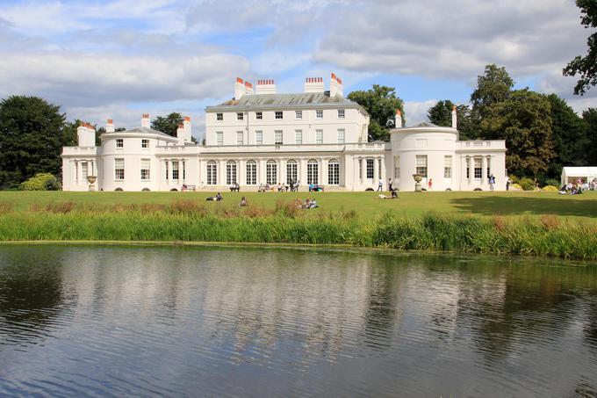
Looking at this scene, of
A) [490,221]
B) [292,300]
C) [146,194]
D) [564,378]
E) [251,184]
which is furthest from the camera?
[251,184]

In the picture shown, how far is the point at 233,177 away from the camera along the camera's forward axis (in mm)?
61312

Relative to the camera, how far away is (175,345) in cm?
1055

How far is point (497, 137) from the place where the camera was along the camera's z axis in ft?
219

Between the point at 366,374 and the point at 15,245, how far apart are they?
1810 centimetres

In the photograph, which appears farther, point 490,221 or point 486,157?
point 486,157

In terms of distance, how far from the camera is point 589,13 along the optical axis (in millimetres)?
29859

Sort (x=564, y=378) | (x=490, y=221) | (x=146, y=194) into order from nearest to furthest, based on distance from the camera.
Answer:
(x=564, y=378)
(x=490, y=221)
(x=146, y=194)

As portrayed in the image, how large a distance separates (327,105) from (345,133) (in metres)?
3.11

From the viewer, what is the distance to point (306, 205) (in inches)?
1320

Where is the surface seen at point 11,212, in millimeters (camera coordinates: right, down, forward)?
(-12171, 559, 28047)

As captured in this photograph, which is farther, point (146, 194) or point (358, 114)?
point (358, 114)

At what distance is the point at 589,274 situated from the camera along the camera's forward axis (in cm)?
1812

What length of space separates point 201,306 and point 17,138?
216 ft

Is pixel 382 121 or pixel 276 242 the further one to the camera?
pixel 382 121

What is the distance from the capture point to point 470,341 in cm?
1106

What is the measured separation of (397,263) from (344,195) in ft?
82.8

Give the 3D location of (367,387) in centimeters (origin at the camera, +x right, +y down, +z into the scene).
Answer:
(91, 249, 872)

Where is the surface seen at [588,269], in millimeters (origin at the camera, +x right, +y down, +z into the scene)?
(8380, 2029, 19078)

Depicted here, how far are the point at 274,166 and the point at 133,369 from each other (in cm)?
5112

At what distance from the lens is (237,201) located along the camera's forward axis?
3966cm

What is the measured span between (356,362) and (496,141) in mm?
49684

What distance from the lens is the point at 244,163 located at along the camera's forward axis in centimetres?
6075
